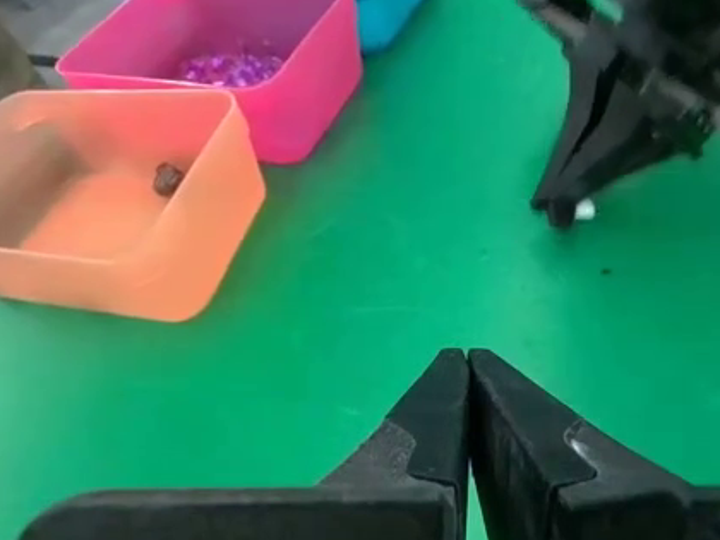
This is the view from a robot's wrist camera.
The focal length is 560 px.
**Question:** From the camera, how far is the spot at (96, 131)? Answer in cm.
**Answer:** 41 centimetres

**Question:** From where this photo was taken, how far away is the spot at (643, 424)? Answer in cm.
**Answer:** 23 centimetres

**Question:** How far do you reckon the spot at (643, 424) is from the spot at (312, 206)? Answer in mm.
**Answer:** 237 millimetres

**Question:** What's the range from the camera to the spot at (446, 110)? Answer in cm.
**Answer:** 41 centimetres

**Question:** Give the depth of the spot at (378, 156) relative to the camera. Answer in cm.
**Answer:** 39 centimetres

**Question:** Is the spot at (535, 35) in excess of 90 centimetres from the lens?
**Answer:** Nope

